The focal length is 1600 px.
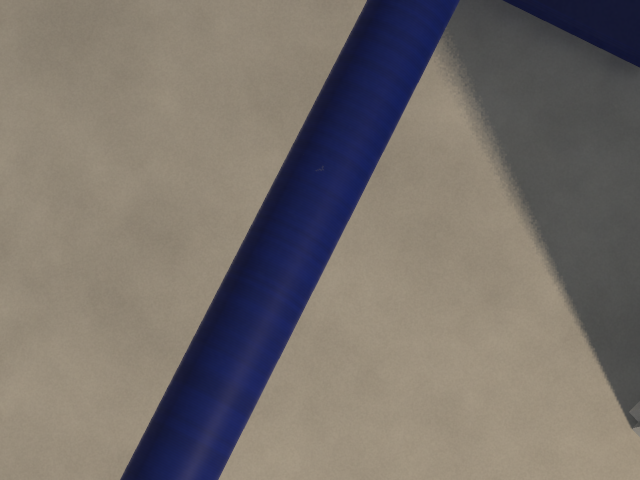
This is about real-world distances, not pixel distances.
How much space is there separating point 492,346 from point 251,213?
0.10m

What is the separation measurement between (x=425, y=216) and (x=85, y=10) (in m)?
0.15

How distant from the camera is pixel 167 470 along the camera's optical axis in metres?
0.38

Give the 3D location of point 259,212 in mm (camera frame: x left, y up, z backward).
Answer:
(15, 7, -402)

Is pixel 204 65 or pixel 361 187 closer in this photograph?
pixel 361 187

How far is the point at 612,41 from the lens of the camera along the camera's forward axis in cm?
58.7

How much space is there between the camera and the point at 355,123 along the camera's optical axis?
15.69 inches

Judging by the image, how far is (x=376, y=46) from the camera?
402 mm

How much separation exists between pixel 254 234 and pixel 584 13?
236mm

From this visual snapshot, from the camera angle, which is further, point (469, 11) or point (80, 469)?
point (469, 11)

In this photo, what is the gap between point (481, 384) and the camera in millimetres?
574

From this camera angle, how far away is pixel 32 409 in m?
0.56

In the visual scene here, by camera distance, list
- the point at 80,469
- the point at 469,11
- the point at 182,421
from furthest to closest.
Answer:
the point at 469,11 > the point at 80,469 > the point at 182,421

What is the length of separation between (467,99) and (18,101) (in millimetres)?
165

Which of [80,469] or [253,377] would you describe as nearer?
[253,377]

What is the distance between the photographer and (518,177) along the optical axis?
58.7cm

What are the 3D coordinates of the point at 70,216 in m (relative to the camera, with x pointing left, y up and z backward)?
(0.090, 0.008, -0.577)

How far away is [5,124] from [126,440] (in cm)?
12.3

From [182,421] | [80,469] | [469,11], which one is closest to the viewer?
[182,421]

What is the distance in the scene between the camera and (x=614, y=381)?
576 mm

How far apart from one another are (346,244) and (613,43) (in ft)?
0.40

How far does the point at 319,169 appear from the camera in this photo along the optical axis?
1.299ft

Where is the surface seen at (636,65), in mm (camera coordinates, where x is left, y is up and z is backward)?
(-118, 65, -594)
